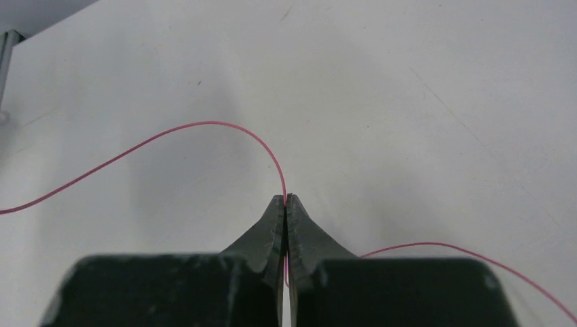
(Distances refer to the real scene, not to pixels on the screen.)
- Point (x=7, y=196) to point (x=372, y=110), how far? Reply in plain English.
- Straight line: 38.1 centimetres.
- Range to point (x=194, y=136)? Reply in plain English.
- Roughly 27.2 centimetres.
- how much farther is point (x=7, y=196) compared to point (x=452, y=180)
Reply in plain English.
- Point (x=7, y=196) is 11.8 centimetres farther back.
- Find the depth of point (x=372, y=110). Reply in plain English.
- Point (x=372, y=110) sits about 23.1 centimetres away.
- distance from point (x=519, y=258) to point (x=161, y=30)? Reply in plain English.
- The distance is about 41.7 centimetres.
- 33 centimetres — is point (x=519, y=258) closer than that to the camera? (yes/no)
- yes
